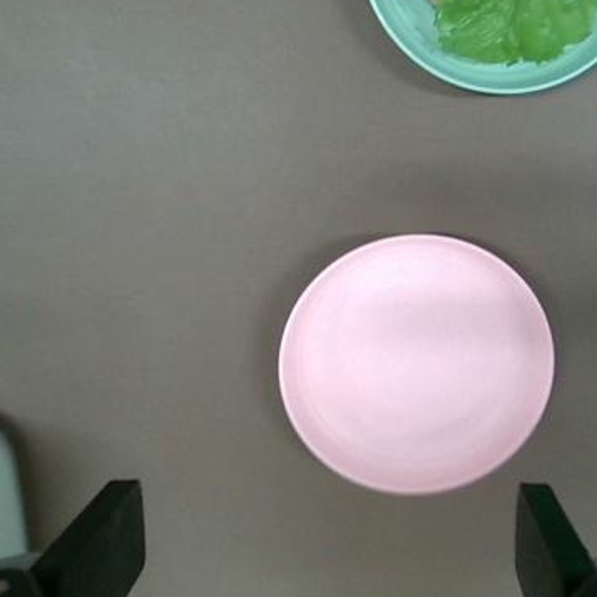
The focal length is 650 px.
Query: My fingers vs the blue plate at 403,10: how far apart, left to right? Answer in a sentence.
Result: The left-right offset of the blue plate at 403,10 with respect to the end effector is 3.3cm right.
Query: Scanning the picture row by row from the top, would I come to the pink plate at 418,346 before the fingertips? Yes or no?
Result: Yes.
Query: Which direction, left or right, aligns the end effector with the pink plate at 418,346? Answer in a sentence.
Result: To reach the pink plate at 418,346, the hand has to go right.
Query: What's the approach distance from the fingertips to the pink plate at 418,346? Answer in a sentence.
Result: In the pointing direction, the distance still to close between the jaws and the pink plate at 418,346 is 32.2cm.
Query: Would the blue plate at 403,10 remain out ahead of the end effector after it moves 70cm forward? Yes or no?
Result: No
